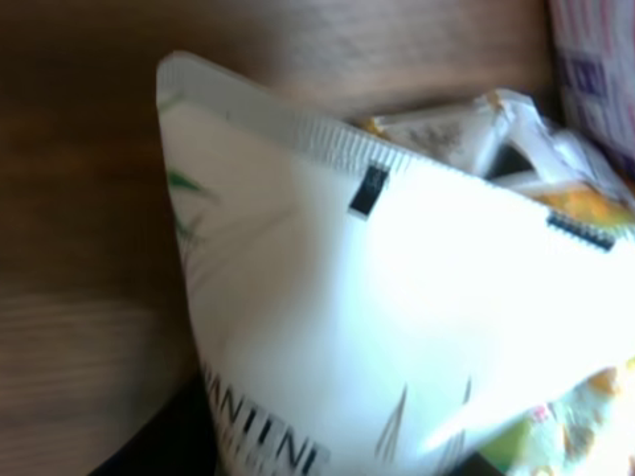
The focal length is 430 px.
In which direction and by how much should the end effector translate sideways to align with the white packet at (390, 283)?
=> 0.014 m right
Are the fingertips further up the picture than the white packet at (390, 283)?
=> no
